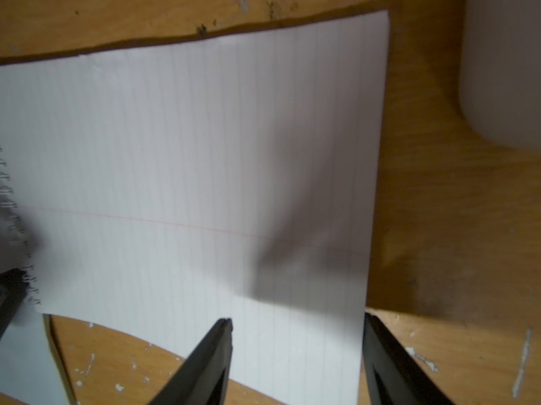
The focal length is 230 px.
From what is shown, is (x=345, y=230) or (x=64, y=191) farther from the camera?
(x=64, y=191)

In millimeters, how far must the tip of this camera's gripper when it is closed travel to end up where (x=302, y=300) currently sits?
16

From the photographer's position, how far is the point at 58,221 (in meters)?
0.154

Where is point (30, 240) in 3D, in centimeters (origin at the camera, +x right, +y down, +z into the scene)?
(-16.1, 2.4, 16.8)

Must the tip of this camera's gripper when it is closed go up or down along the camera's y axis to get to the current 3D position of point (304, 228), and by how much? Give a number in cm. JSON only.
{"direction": "up", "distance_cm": 3.9}

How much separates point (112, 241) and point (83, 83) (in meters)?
0.080

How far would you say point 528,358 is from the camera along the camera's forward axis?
0.263 ft

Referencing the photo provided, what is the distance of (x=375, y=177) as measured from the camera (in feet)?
0.283

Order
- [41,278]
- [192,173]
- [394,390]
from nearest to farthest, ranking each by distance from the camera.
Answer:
1. [394,390]
2. [192,173]
3. [41,278]

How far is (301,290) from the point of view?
10.7 cm

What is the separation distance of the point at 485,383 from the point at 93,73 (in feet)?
0.736

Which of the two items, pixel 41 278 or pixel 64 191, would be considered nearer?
pixel 64 191

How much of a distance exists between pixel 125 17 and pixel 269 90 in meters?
0.077

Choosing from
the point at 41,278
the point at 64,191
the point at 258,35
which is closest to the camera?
the point at 258,35

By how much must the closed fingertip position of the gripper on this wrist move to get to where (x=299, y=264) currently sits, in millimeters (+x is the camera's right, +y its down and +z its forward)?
(5, -23, 9)

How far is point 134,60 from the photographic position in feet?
0.367

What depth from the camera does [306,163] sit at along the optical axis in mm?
94

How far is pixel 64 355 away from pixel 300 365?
0.657 ft

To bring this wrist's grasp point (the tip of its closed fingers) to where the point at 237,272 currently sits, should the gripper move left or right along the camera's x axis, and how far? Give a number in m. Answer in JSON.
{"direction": "left", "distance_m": 0.025}

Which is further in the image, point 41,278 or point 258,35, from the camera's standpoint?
point 41,278

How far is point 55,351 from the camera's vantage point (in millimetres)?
199

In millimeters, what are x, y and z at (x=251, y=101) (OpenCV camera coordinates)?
(-8, -40, 96)

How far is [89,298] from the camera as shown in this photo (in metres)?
0.164

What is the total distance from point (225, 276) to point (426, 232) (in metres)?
0.095

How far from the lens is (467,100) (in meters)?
0.070

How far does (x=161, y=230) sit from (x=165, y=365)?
0.094 meters

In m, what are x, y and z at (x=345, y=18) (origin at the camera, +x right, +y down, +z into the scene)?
(0.027, -0.061, 0.079)
